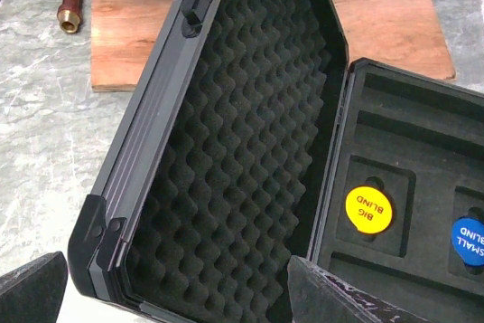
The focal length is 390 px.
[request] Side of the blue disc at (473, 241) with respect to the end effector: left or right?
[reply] Right
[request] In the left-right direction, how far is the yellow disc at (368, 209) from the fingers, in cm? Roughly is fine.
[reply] Right 18 centimeters
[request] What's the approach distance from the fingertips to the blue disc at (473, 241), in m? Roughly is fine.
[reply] ~0.14 meters
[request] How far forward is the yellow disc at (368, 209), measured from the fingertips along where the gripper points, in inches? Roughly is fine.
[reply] ~7 inches
